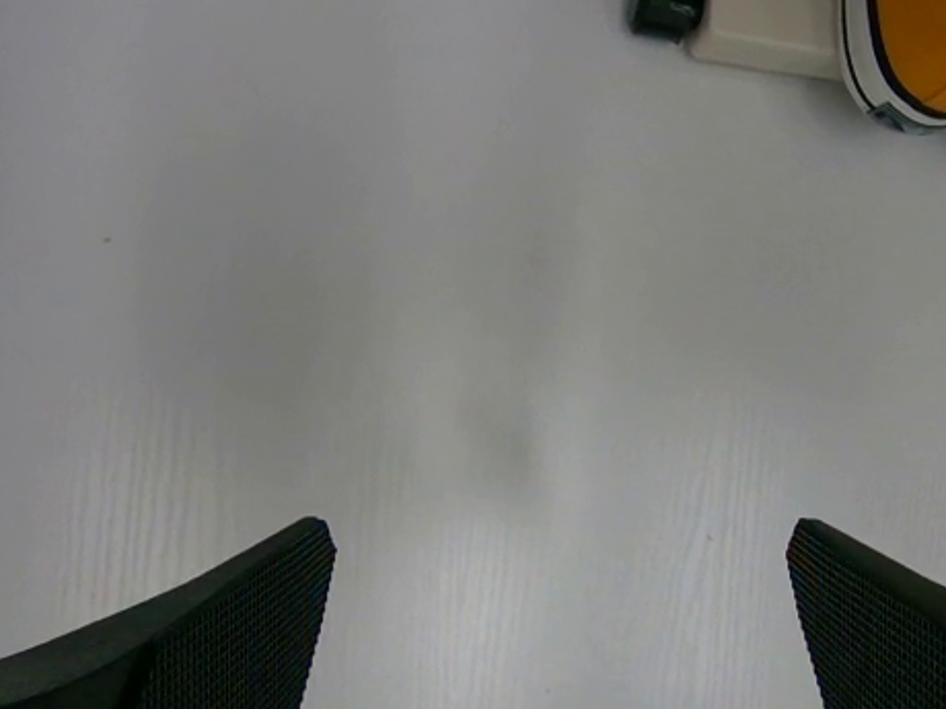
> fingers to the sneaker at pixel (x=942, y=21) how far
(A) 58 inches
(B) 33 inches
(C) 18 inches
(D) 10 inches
(D)
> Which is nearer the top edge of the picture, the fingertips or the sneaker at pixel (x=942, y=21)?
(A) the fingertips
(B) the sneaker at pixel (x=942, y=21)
(B)
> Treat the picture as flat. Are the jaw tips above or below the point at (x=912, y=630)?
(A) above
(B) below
(A)
